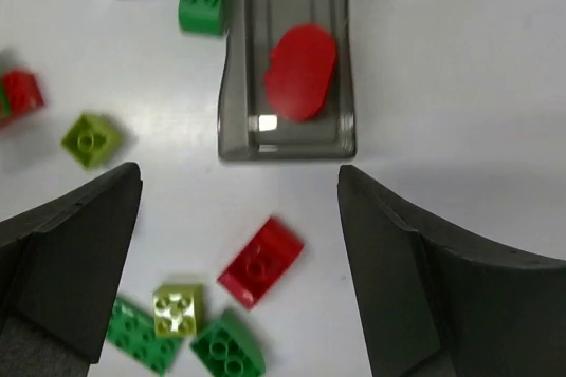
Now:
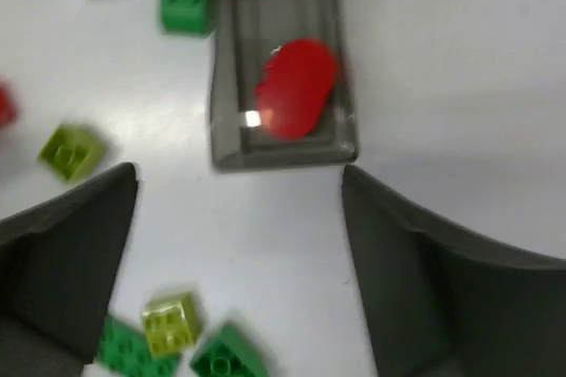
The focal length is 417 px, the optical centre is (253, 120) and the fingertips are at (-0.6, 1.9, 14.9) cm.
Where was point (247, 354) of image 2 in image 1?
[245, 340]
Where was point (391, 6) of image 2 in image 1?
[399, 14]
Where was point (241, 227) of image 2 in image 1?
[246, 218]
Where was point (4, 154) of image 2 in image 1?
[32, 138]
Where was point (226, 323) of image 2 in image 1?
[227, 309]
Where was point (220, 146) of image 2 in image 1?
[229, 138]
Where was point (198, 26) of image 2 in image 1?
[214, 28]
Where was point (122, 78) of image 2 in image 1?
[141, 74]
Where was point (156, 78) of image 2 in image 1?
[172, 75]
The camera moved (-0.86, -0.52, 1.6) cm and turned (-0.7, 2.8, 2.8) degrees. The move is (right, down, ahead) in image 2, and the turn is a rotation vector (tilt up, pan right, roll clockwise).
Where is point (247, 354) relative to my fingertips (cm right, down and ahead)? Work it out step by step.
In image 1: (245, 340)
Lens distortion: small
Without the rotation = (245, 340) rotated by (0.7, -2.8, -2.8) degrees = (235, 334)
Parallax in y = 334 - 354 = -20 px
Pixels from centre = 334 - 120 = 214 px
Depth = (focal length * move down - pixels from centre * move ahead) / parallax = (417 * (-0.52) - 214 * 1.6) / (-20) = (-216.84 - 342.4) / (-20) = -559.24 / (-20) = 28.0 cm
Right of the camera: about -0.4 cm
Down from the camera: about 16.0 cm
Offset = (right, down, depth) - fingertips = (-0.4, 16.0, 28.0) - (-0.6, 1.9, 14.9) = (0.2, 14.1, 13.1) cm
Between the fingers? no
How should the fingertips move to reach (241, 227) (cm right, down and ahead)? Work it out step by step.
In image 1: (246, 218)
Lens distortion: small
Without the rotation = (246, 218) rotated by (0.7, -2.8, -2.8) degrees = (230, 214)
Parallax in y = 214 - 227 = -13 px
Pixels from centre = 214 - 120 = 94 px
Depth = (focal length * move down - pixels from centre * move ahead) / parallax = (417 * (-0.52) - 94 * 1.6) / (-13) = (-216.84 - 150.4) / (-13) = -367.24 / (-13) = 28.2 cm
Right of the camera = (x - centre x) * depth / focal length = (241 - 253) * 28.2 / 417 = -0.8 cm
Down from the camera = (y - centre y) * depth / focal length = (227 - 120) * 28.2 / 417 = 7.2 cm
Offset = (right, down, depth) - fingertips = (-0.8, 7.2, 28.2) - (-0.6, 1.9, 14.9) = (-0.2, 5.3, 13.3) cm
Between the fingers? no
